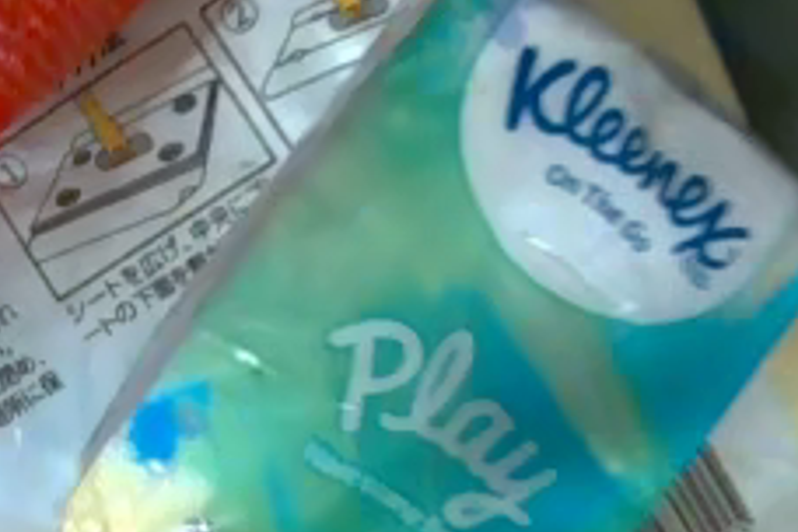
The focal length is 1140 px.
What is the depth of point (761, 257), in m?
0.113
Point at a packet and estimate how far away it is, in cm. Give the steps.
Pixel: (526, 267)
Edges: (257, 221), (649, 514)
Apparent size = sqrt((649 - 257)^2 + (514 - 221)^2) = 489 px
Actual size ≈ 5.0 cm
Distance from the camera = focal length * actual size / apparent size = 1140 * 5.0 / 489 = 11.7 cm
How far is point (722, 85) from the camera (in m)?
0.144
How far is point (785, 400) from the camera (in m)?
0.146
